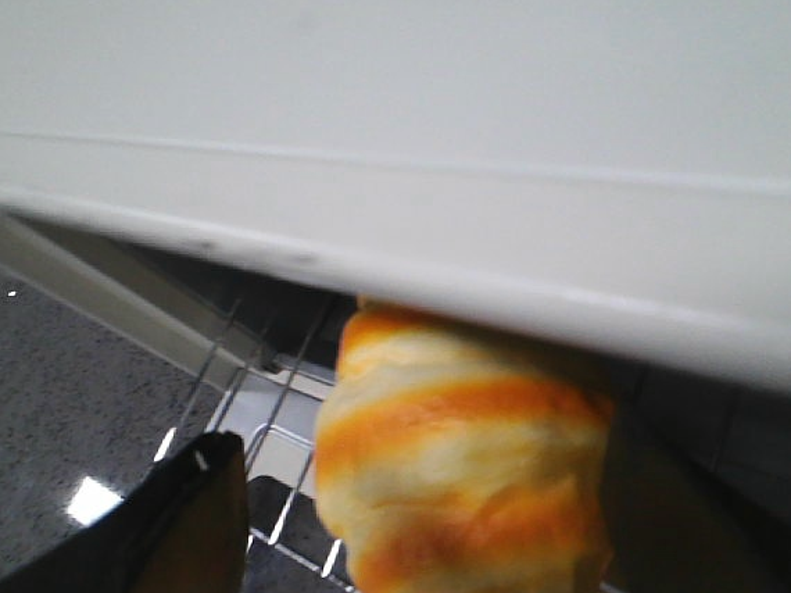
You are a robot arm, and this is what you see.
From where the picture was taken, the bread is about 14 centimetres away.
